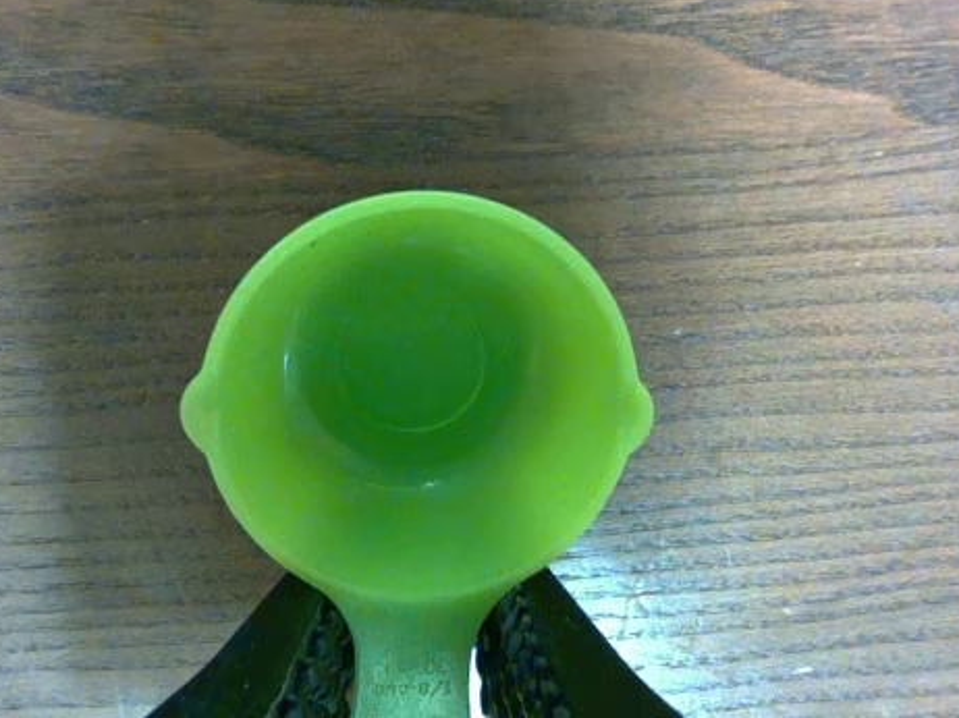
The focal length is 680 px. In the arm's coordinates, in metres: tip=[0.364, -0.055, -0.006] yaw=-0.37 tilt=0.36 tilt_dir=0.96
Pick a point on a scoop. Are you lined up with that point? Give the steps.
Scoop: at (420, 405)
Going straight down, the gripper lands at: (415, 584)
Gap right in the picture ≈ 0.000 m
Gap up in the picture ≈ 0.026 m
Picture right, in the arm's axes = (cos(yaw), sin(yaw)) = (cos(-0.37), sin(-0.37)) = (0.932, -0.362)
Picture up, in the arm's axes = (-sin(yaw), cos(yaw)) = (0.362, 0.932)
Move = gap right * picture right + gap up * picture up = 0.000 * (0.932, -0.362) + 0.026 * (0.362, 0.932) = (0.009, 0.024) m
Goal = tip + move = (0.364, -0.055) + (0.009, 0.024) = (0.373, -0.031) m
Distance to move = sqrt(0.009^2 + 0.024^2) = 0.026 m
Lined up (within 0.02 m)? 0.026 >= 0.02, so no
